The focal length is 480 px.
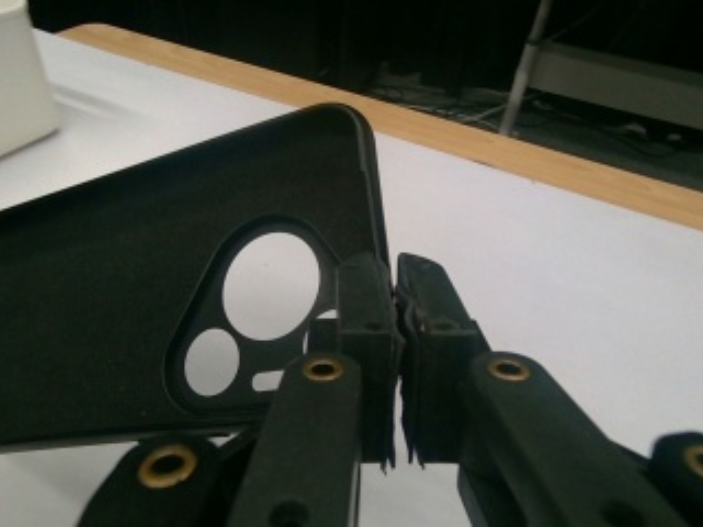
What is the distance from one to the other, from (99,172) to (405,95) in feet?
6.086

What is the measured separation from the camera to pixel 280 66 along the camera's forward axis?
157.3cm

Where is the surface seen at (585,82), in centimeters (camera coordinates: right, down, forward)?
(73.8, -57.2, 151.0)

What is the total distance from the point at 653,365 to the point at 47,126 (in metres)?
0.445

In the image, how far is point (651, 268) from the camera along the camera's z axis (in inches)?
12.28

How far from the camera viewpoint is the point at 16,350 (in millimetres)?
126

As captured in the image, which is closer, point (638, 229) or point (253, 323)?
point (253, 323)

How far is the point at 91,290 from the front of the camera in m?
0.122

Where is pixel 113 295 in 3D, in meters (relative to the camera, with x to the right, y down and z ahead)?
(-0.059, 0.008, 0.117)

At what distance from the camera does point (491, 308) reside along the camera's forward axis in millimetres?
277

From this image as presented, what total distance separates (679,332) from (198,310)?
27.9 centimetres

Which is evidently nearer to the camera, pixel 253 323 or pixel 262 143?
pixel 262 143

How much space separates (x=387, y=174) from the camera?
37.0 centimetres

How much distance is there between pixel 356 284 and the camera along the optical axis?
84 millimetres

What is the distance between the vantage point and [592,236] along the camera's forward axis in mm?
333

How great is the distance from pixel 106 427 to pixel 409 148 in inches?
13.52

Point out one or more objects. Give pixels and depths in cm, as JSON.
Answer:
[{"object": "case", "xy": [99, 297], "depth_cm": 11.9}]

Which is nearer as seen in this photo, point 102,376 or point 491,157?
point 102,376
